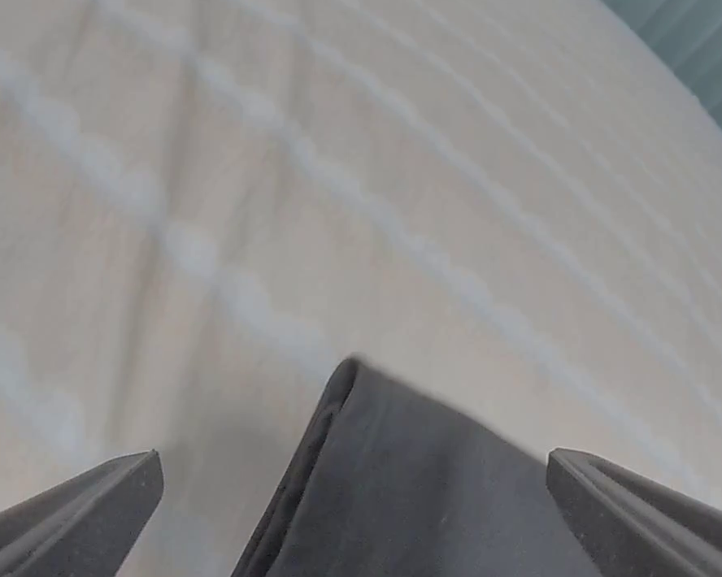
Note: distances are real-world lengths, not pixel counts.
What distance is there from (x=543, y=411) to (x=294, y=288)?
0.446 ft

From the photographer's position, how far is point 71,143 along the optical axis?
14.4cm

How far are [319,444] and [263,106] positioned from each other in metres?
0.157

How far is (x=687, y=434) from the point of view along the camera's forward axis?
244 millimetres

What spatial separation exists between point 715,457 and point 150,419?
36.9cm

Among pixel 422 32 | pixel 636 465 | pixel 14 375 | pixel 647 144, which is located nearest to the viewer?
pixel 14 375

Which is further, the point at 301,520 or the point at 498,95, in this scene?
the point at 498,95

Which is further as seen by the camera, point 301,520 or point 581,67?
point 581,67

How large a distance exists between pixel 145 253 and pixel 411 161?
0.484 ft

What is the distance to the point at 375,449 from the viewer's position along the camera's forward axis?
14.8 cm

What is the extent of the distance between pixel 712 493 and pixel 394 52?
15.43 inches

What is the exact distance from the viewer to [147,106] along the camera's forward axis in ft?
0.543

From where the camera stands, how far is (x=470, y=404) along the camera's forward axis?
0.181 m

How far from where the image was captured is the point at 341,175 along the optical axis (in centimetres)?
20.0

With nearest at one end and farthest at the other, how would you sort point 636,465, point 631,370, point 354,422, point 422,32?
point 354,422, point 636,465, point 631,370, point 422,32

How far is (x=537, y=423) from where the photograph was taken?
193mm

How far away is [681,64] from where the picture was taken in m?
1.024

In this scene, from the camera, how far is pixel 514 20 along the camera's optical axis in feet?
1.344

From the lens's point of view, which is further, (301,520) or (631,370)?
(631,370)

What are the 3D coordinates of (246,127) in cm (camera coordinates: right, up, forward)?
(-5.4, 7.5, 18.5)

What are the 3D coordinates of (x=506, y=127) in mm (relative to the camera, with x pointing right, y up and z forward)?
(108, 117, 288)

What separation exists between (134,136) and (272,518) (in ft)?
0.516

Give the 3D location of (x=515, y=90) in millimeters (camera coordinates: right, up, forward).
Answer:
(133, 167, 323)
